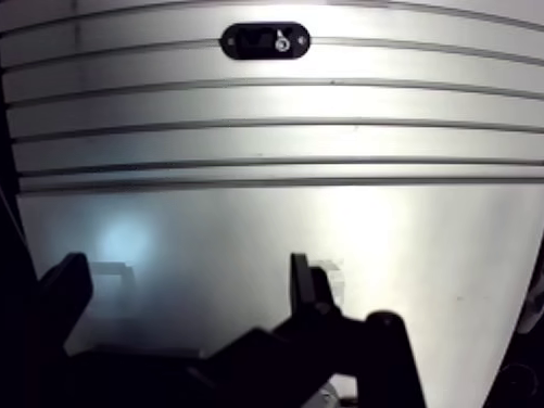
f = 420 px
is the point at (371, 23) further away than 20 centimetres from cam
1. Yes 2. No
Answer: 1
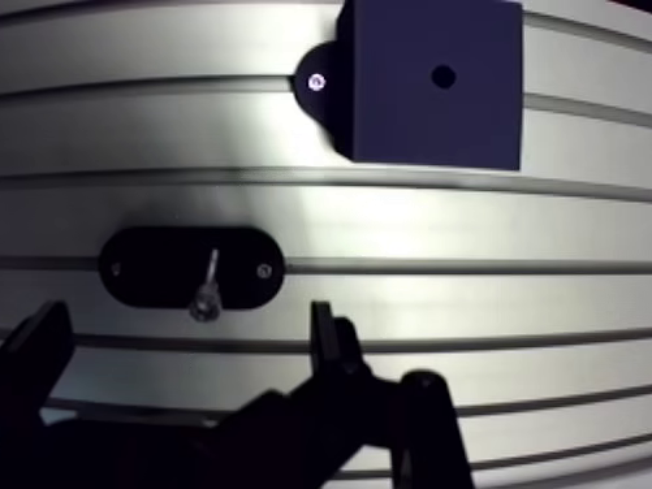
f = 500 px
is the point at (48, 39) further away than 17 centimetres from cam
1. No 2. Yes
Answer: 2
